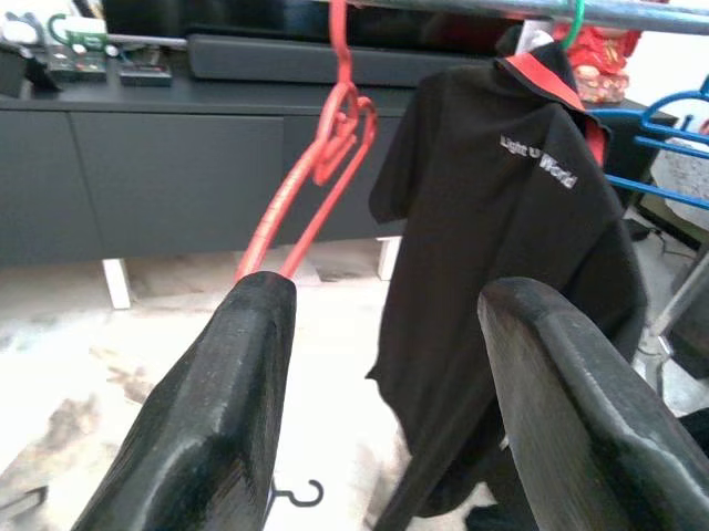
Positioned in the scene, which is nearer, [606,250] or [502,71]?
[606,250]

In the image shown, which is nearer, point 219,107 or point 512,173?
point 512,173

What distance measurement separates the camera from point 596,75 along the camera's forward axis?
1295 mm

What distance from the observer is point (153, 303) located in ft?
3.773

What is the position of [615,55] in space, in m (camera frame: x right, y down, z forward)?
(0.725, -0.624, 1.276)

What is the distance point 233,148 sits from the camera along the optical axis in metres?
0.916

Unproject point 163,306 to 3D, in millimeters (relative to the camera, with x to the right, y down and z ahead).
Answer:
(-508, 88, 1145)

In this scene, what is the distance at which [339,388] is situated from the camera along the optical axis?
1.031 m

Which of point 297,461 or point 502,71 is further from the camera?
point 297,461

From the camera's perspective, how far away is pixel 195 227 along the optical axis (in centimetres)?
100.4

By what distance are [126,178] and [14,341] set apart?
47.7cm

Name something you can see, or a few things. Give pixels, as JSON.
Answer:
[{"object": "red hanger", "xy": [316, 177]}]

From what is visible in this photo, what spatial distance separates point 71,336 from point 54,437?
26.1 cm

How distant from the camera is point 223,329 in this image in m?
0.070

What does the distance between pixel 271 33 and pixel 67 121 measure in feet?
1.550

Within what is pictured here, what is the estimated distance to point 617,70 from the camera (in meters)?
1.302

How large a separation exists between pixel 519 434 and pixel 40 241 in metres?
1.087

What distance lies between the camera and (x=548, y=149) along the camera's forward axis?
0.363 m
